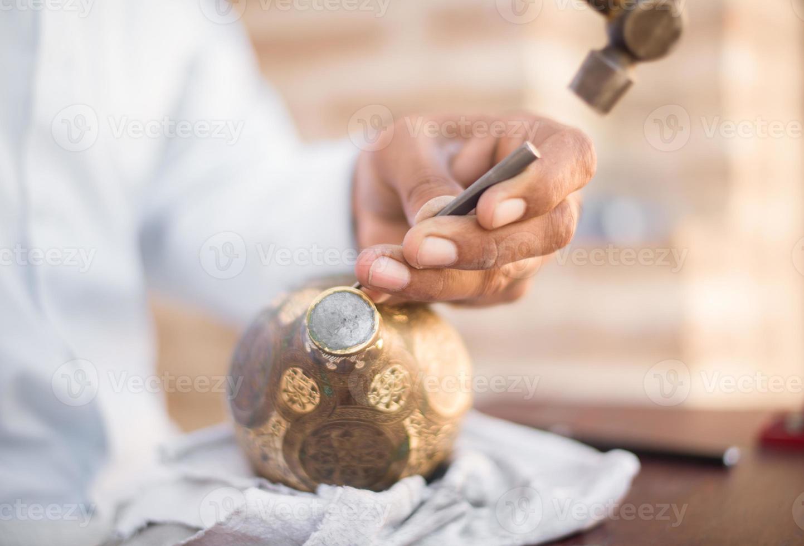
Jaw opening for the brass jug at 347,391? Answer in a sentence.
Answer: The real-world width of the brass jug at 347,391 is close to 12.0 centimetres.
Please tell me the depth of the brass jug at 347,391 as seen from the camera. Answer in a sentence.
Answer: Looking through the camera, the brass jug at 347,391 is about 46.1 centimetres away.
